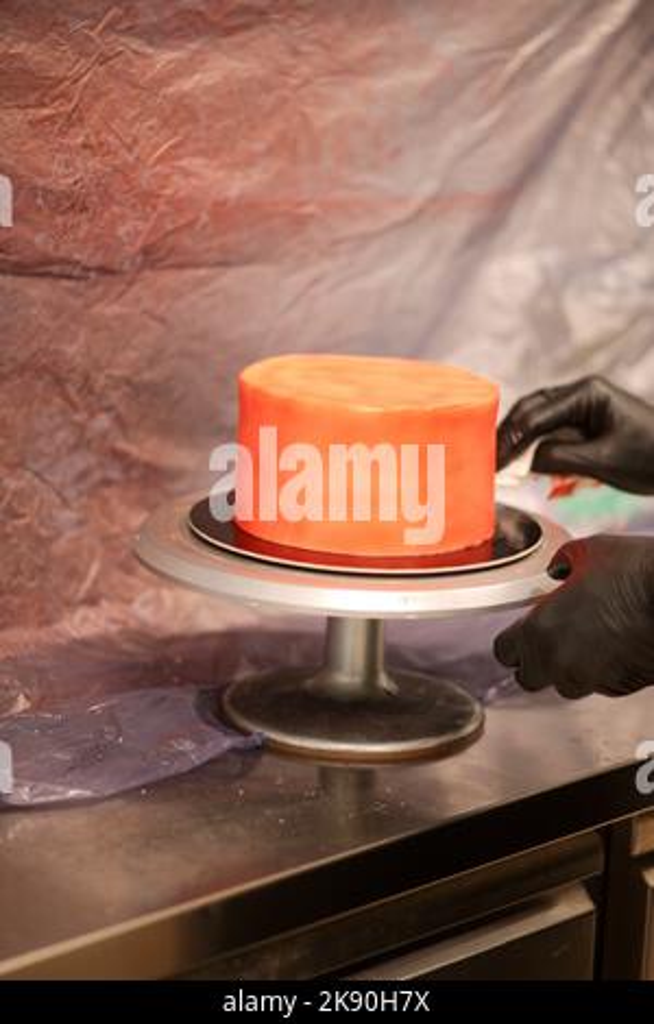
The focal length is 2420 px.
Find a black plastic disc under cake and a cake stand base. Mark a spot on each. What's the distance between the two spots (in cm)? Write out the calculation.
Black plastic disc under cake: at (463, 561), depth ≈ 166.2 cm
Cake stand base: at (356, 704), depth ≈ 174.9 cm
Difference in the image plane ≈ 12.8 cm
Depth difference = 174.9 − 166.2 = 8.7 cm
Straight-line distance = √(difference in the image plane² + depth difference²) = √(12.8² + 8.7²) = 15.5 cm
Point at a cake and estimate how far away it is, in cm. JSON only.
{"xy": [365, 456], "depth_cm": 163.7}
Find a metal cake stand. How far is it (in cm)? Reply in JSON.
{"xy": [349, 643], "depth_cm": 175.2}
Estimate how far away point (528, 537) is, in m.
1.75
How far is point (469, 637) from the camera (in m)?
1.97
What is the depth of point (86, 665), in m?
1.85
